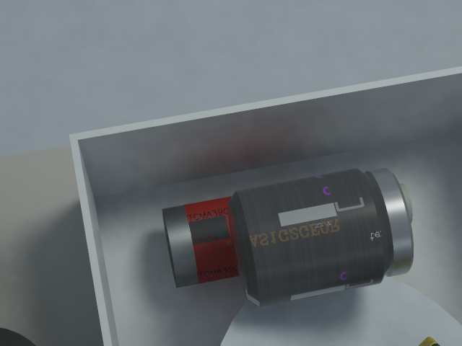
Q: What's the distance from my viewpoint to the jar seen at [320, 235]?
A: 0.57 metres
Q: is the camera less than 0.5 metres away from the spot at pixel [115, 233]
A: no
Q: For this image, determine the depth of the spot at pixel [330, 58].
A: 1.81 metres
